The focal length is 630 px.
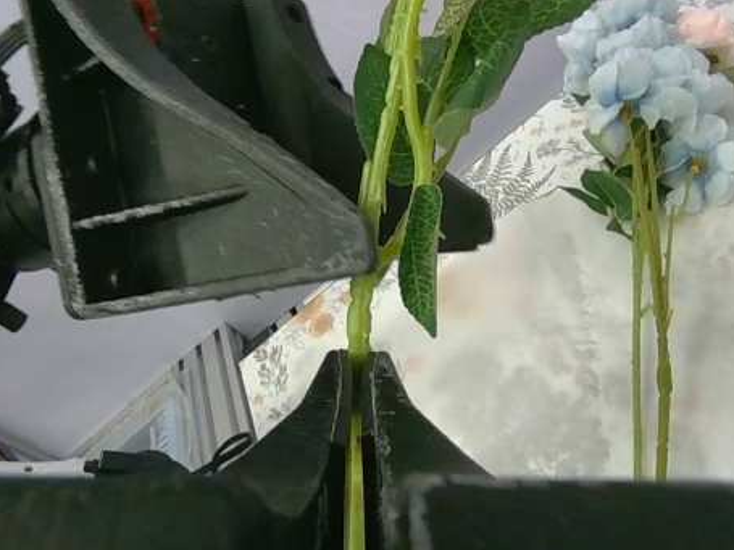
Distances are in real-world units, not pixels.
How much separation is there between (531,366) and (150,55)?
0.37 m

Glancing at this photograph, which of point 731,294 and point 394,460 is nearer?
point 394,460

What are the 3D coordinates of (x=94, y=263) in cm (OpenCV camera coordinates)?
(-6.7, -0.3, 15.4)

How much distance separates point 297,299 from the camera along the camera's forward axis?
740 millimetres

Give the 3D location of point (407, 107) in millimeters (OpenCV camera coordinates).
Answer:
(9, -37, 139)

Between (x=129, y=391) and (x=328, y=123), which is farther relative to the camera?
(x=129, y=391)

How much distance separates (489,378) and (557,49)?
396 mm

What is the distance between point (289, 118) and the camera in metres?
0.21

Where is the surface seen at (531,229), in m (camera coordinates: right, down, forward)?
(0.140, -0.038, 0.538)

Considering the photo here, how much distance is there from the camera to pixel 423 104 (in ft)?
0.47

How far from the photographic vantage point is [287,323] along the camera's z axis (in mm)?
677

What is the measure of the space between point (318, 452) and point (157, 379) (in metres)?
0.73

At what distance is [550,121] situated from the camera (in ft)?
2.03

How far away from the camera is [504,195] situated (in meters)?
0.59

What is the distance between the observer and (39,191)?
0.696 feet

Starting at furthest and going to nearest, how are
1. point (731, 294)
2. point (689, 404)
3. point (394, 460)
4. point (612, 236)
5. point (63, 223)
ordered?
point (612, 236) → point (731, 294) → point (689, 404) → point (63, 223) → point (394, 460)

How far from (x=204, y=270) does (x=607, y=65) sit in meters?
0.39

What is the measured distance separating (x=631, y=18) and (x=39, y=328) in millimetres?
648

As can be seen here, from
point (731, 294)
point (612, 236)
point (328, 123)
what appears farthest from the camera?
point (612, 236)

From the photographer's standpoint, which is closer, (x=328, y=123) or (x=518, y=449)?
(x=328, y=123)

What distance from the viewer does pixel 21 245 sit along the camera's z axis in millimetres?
238

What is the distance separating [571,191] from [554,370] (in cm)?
16.2

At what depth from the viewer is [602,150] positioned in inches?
19.45
